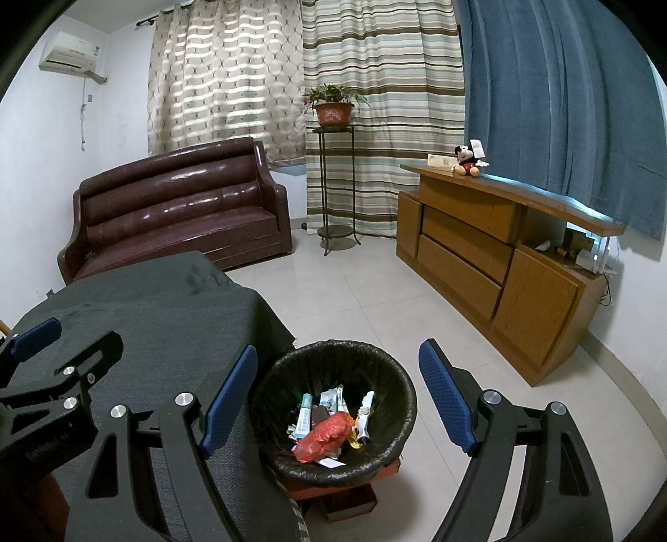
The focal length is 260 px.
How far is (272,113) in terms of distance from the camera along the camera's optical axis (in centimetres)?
186.3

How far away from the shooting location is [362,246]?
79.21 inches

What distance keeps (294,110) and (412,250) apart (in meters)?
1.601

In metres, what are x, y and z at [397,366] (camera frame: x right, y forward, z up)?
(0.087, 0.354, -0.126)

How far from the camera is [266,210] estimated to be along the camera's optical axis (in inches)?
73.20

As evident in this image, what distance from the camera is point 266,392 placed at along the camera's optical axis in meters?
0.351

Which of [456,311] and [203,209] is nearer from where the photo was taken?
[456,311]

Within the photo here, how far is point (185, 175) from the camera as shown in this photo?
1.722 metres

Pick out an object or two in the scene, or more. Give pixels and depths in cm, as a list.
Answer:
- red crumpled bag (325, 433): 30.4 cm
- plush toy (467, 162): 110.1 cm
- black liner (391, 367): 35.8 cm
- wooden cabinet (500, 258): 86.2 cm

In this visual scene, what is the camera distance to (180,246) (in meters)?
1.469

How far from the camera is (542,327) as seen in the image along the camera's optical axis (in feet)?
2.233

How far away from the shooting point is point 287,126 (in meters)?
1.942

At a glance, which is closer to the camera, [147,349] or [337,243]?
[147,349]

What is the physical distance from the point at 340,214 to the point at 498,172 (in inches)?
51.08

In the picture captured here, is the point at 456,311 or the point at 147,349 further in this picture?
the point at 456,311

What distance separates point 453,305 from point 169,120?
271.5 cm

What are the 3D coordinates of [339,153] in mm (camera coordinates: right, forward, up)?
(10, 1863, 1011)

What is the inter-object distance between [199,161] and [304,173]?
963 millimetres
